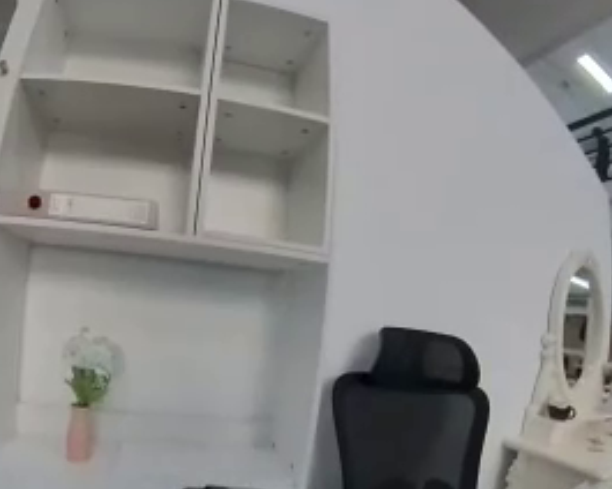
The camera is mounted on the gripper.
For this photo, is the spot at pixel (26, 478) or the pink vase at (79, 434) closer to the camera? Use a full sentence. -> Checking the spot at pixel (26, 478) against the pink vase at (79, 434), the one with less depth is the spot at pixel (26, 478).
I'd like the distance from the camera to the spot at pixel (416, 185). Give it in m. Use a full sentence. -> The camera sees the spot at pixel (416, 185) at a depth of 1.224 m.
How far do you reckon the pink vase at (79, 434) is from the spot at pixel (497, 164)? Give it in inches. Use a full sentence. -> The distance from the pink vase at (79, 434) to the spot at pixel (497, 164) is 67.7 in.
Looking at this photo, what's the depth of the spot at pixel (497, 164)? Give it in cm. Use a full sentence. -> The estimated depth of the spot at pixel (497, 164) from the camera is 145.1 cm.
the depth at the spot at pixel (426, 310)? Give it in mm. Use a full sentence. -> The camera is separated from the spot at pixel (426, 310) by 1165 mm.
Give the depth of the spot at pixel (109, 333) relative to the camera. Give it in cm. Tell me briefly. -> The depth of the spot at pixel (109, 333) is 76.7 cm.
